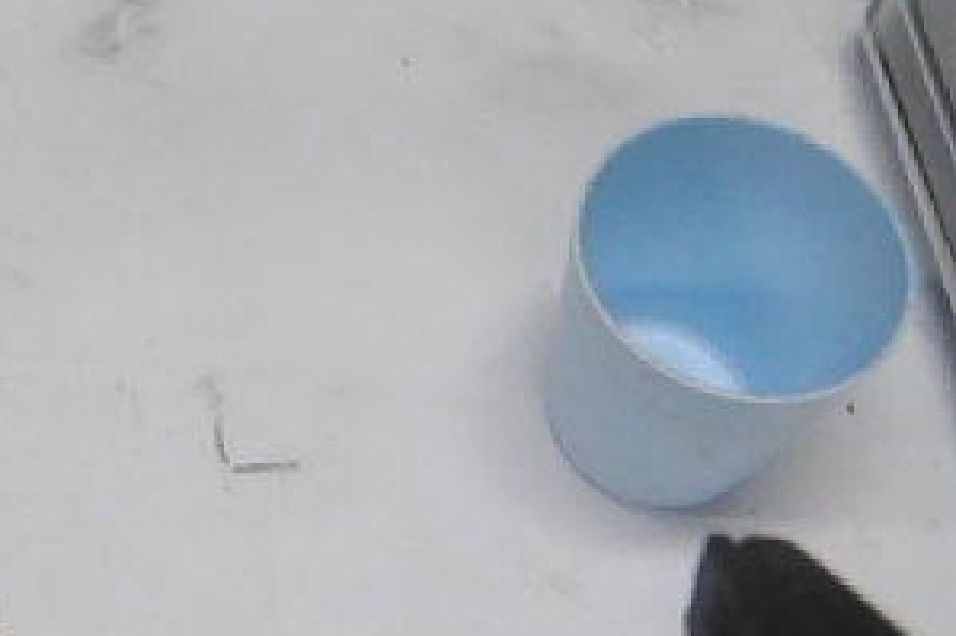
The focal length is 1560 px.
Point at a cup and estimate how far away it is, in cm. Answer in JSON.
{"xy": [736, 282], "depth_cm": 40.8}
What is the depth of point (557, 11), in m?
0.490
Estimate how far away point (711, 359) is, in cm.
42.8
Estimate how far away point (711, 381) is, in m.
0.426
